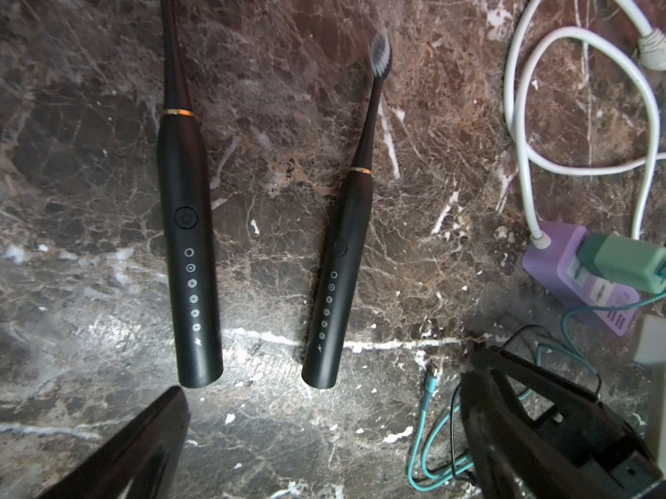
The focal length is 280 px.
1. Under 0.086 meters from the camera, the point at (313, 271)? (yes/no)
No.
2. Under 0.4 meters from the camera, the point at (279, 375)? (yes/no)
Yes.
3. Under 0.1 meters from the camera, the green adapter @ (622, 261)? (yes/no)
No.
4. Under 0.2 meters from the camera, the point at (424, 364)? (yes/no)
No.
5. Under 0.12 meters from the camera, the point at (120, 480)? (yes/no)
Yes.
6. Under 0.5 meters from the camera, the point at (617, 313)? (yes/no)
Yes.
